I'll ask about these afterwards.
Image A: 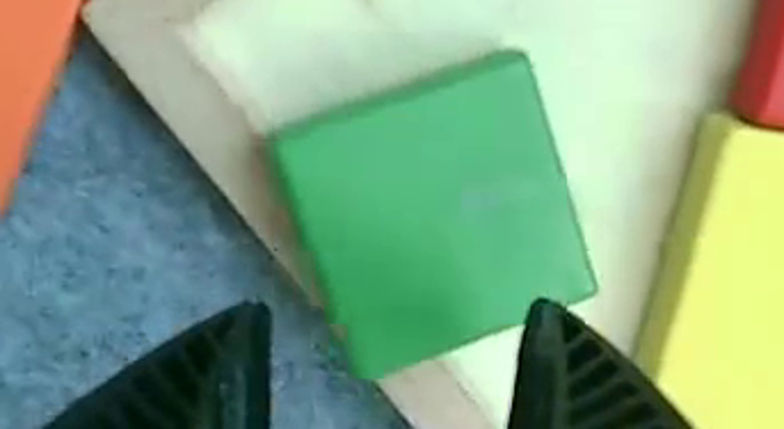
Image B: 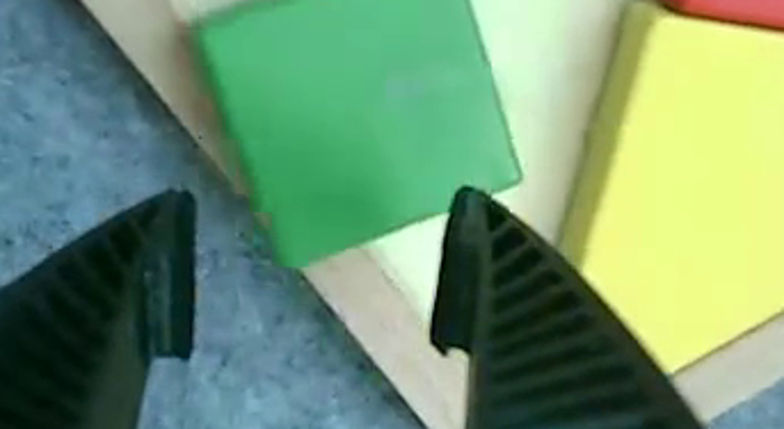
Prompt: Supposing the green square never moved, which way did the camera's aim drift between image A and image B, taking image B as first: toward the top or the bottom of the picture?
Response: the top

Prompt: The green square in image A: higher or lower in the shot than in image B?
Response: lower

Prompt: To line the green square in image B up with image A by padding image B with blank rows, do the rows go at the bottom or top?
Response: top

